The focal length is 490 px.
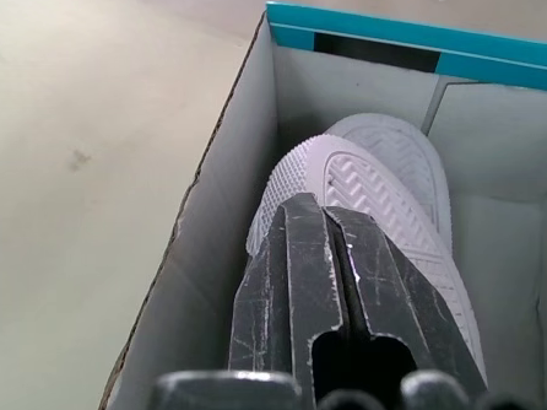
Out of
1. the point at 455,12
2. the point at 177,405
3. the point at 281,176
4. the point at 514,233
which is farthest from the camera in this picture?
the point at 455,12

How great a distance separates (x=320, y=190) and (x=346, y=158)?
18 millimetres

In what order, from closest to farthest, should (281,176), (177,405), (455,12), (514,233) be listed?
(177,405), (281,176), (514,233), (455,12)

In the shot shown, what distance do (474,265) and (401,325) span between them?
0.155 m

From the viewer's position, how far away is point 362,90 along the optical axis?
0.569ft

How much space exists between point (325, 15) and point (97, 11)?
21.1 cm

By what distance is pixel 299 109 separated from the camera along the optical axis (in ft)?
0.628

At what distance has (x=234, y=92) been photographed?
145 mm

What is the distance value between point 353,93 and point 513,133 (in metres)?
0.059

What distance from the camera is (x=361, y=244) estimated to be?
0.241 feet

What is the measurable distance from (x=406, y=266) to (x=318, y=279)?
15 mm

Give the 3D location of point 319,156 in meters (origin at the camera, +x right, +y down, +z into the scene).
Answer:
(0.013, -0.014, 0.141)

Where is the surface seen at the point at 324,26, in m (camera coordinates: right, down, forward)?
(0.016, -0.056, 0.150)

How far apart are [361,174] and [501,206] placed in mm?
99

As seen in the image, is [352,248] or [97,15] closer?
[352,248]

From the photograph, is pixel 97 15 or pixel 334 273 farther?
pixel 97 15

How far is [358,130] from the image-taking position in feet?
0.570

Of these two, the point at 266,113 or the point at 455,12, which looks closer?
the point at 266,113

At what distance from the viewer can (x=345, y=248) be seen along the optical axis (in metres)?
0.074

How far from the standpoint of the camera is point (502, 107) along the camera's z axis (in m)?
0.162

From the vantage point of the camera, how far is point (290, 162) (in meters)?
0.144

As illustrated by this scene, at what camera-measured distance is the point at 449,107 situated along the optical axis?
0.170 metres

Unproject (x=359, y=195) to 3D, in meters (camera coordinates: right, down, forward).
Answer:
(0.024, -0.003, 0.136)
